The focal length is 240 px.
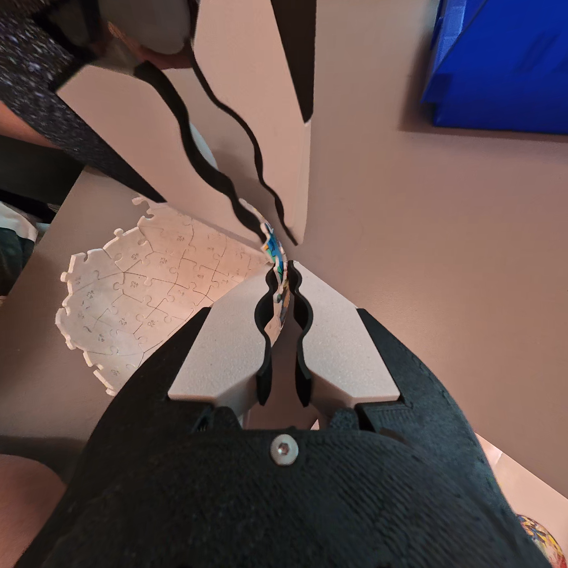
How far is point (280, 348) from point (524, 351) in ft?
0.582

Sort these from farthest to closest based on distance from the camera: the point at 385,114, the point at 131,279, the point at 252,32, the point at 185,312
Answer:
the point at 385,114, the point at 185,312, the point at 131,279, the point at 252,32

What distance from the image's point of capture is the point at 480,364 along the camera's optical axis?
0.570 ft

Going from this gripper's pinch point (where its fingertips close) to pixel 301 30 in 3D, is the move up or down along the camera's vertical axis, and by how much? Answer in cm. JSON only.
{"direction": "up", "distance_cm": 5.8}

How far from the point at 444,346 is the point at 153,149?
215mm

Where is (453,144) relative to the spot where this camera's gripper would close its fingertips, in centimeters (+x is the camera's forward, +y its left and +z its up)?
(6.4, -15.5, 11.2)

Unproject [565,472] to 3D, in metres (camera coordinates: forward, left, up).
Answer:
(0.152, -0.179, -0.120)

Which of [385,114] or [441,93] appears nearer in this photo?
[441,93]

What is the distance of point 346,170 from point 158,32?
0.181 m

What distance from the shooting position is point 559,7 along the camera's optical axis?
131 millimetres

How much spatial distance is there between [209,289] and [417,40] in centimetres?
33.6

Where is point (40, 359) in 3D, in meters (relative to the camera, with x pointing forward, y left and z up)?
(0.242, 0.247, -0.077)

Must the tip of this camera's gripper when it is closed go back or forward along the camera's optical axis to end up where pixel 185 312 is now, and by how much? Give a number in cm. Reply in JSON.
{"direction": "forward", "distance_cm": 5.2}

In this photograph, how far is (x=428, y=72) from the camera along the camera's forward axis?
0.205 meters

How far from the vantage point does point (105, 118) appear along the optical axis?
0.245 ft

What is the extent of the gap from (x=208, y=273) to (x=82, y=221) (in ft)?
0.630

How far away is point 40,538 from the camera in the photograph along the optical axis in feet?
0.137

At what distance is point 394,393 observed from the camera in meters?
0.064

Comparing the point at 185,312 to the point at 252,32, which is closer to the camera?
the point at 252,32

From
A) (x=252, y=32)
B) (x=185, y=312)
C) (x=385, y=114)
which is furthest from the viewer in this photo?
(x=385, y=114)

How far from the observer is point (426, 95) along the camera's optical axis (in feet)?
0.643

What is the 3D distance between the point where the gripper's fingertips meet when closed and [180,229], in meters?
0.088

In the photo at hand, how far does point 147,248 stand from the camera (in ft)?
0.587

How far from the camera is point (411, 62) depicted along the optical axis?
0.246 m

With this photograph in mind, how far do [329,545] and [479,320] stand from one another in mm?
201

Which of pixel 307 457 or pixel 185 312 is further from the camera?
pixel 185 312

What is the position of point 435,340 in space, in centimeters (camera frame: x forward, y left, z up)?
(18.3, -11.6, -4.3)
